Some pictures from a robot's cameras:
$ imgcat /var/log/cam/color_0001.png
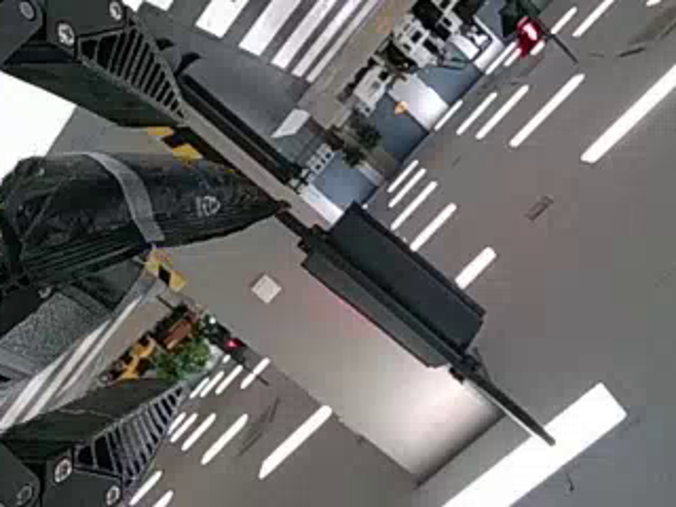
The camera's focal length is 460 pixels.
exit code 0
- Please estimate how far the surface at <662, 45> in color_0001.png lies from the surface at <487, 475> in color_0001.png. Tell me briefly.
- Close to 4.47 m.
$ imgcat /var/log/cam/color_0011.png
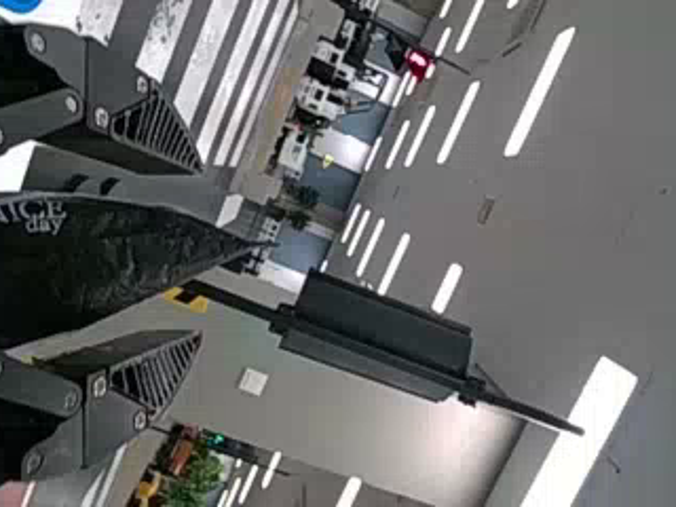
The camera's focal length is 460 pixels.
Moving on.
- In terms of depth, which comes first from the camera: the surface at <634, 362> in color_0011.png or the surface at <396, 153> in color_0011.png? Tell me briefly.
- The nearer one is the surface at <634, 362> in color_0011.png.
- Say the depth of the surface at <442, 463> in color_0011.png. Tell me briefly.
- Roughly 2.47 m.
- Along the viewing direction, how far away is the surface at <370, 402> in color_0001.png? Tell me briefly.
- Close to 2.57 m.
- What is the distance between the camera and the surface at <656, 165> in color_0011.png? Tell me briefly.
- I'd estimate 2.32 m.
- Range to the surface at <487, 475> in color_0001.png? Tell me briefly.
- Around 2.34 m.
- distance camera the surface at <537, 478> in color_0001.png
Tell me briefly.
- About 2.07 m.
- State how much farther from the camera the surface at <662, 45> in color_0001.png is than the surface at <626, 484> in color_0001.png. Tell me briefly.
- Approximately 2.61 m.
